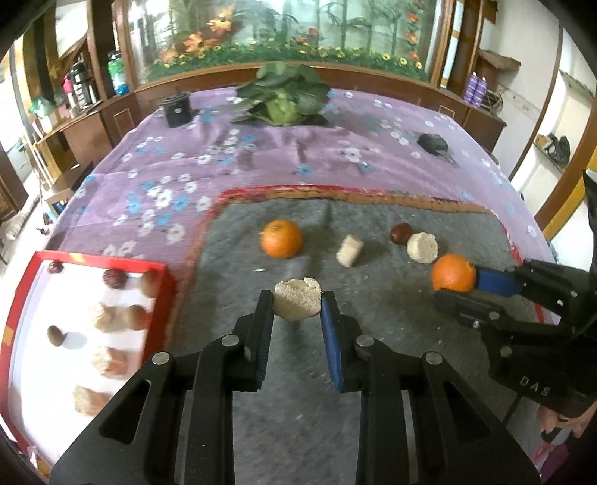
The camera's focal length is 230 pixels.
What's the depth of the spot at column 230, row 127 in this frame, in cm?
36.3 centimetres.
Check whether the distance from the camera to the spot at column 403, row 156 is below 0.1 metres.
No.
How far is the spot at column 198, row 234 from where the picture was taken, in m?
0.208 metres.
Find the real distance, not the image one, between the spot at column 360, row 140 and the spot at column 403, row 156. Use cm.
7.6 centimetres.
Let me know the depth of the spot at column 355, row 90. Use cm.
103.4 centimetres.
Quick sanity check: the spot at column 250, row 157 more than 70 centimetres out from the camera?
No.
